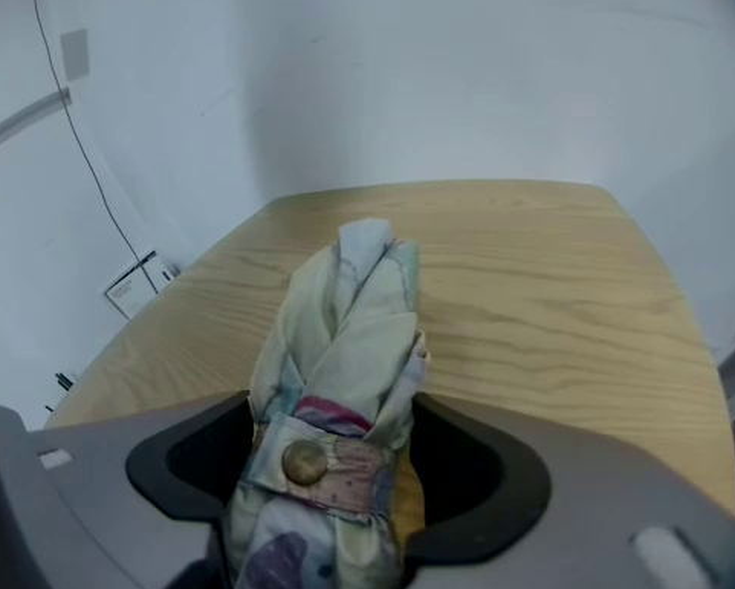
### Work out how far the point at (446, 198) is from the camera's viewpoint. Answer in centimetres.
27.6 cm.

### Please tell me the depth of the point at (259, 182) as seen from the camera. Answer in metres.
0.452 m.

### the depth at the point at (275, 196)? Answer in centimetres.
46.4 cm.

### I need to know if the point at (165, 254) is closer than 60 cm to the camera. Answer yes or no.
No.

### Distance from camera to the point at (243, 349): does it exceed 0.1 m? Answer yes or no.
Yes.

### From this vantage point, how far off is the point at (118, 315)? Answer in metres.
0.694 m.

